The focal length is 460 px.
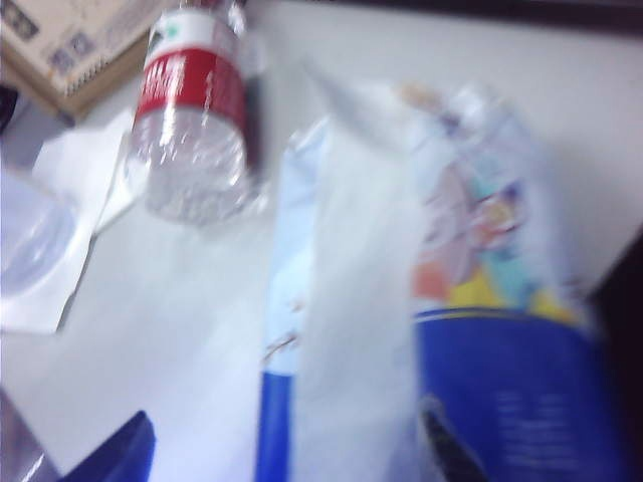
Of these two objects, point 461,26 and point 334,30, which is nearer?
point 461,26

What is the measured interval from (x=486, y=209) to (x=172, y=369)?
17.8 centimetres

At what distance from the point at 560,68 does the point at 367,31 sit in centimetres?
13.1

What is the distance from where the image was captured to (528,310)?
13.0 cm

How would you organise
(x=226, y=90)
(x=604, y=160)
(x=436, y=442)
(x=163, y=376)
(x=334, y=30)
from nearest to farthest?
(x=436, y=442), (x=604, y=160), (x=163, y=376), (x=226, y=90), (x=334, y=30)

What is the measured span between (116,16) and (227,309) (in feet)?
0.897

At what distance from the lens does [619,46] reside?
0.233 meters

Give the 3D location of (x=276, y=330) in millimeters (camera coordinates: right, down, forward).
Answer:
(-17, 31, 156)

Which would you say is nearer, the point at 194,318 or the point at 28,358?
the point at 194,318

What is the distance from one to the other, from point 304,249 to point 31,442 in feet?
0.669

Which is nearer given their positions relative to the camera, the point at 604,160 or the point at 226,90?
the point at 604,160

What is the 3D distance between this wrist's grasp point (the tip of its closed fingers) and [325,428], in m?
0.039

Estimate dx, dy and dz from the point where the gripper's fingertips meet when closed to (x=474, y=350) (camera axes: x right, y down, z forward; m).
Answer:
(0.050, -0.006, 0.031)

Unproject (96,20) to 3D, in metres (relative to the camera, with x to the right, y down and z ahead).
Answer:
(-0.183, -0.174, 0.364)

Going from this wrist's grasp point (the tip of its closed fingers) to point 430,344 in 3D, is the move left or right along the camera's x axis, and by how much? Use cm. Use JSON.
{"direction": "right", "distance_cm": 3.8}

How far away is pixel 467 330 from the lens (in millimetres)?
130

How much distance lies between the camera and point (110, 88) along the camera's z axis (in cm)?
39.9

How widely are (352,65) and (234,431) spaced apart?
0.763 feet

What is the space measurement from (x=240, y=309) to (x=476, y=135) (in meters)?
0.147

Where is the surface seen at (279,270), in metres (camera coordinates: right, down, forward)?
(-0.018, 0.012, 0.170)

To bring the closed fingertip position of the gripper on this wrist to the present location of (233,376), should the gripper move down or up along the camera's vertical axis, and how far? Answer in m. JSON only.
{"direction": "down", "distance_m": 0.029}

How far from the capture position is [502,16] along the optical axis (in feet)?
0.892

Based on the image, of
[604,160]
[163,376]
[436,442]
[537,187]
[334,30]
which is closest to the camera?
[436,442]

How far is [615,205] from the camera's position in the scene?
19.8 centimetres

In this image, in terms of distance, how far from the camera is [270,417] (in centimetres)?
14.2

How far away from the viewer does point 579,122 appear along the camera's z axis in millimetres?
223

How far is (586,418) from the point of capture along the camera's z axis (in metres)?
0.117
